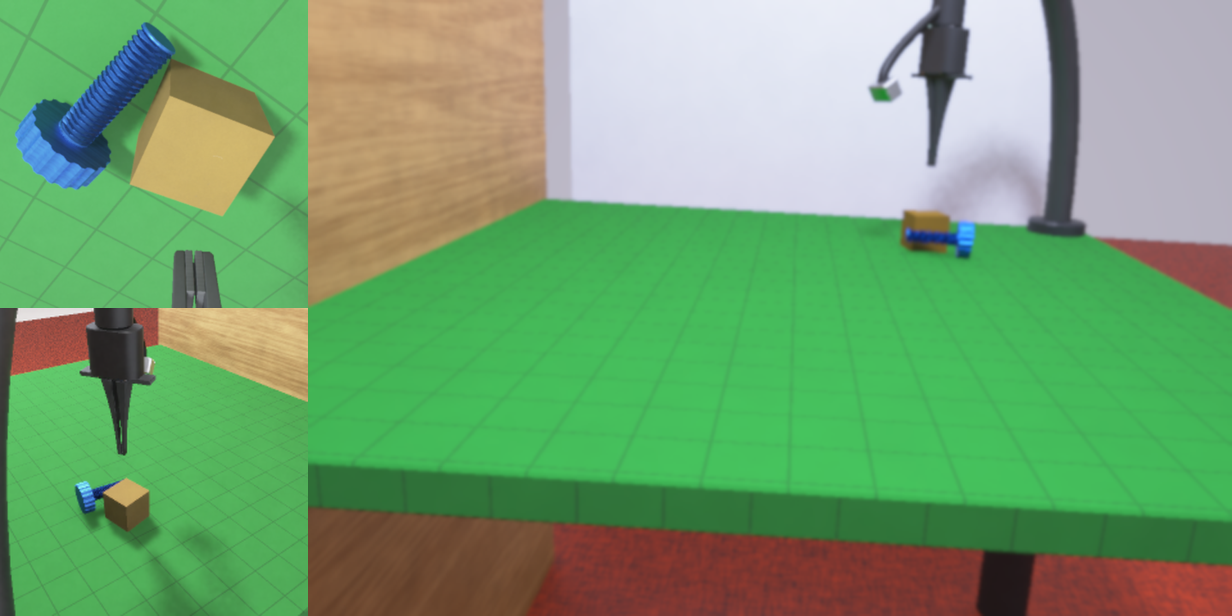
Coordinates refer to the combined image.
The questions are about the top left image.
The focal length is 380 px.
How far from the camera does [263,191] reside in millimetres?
239

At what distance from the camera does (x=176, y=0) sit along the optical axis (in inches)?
7.16

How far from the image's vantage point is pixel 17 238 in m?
0.271

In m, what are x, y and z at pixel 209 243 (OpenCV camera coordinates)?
(0.039, 0.062, 0.265)

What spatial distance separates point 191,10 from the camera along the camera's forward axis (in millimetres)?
184

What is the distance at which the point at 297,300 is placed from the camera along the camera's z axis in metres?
0.292

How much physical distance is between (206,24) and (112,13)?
4.7 cm

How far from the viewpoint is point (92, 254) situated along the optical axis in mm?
276

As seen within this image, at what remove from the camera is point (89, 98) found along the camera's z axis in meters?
0.178

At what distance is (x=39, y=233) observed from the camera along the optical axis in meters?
0.268

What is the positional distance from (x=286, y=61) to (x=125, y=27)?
0.084 m

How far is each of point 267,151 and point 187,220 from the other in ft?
0.233

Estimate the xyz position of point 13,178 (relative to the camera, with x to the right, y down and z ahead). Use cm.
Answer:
(-9.0, 1.6, 24.3)
